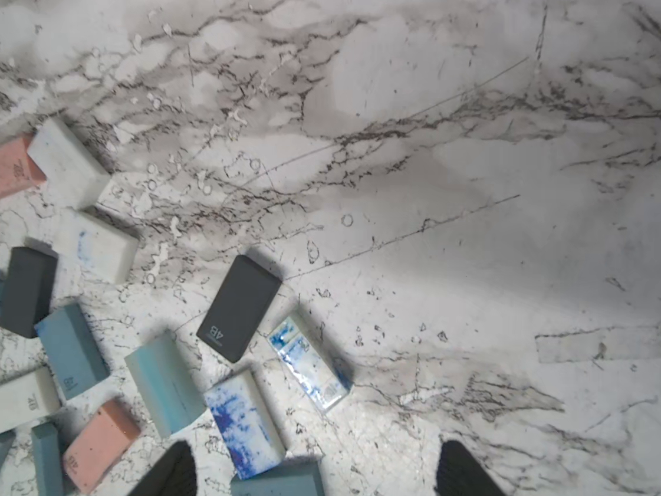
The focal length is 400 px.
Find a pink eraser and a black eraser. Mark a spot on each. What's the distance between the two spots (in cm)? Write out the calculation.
Pink eraser: pixel (111, 430), depth ≈ 21.4 cm
Black eraser: pixel (249, 288), depth ≈ 19.3 cm
Difference across the image ≈ 10.7 cm
Depth difference = 21.4 − 19.3 = 2.1 cm
Distance = √(difference across the image² + depth difference²) = √(10.7² + 2.1²) = 10.9 cm
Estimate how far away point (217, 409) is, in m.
0.198
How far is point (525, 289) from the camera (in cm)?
17.3
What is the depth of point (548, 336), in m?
0.171
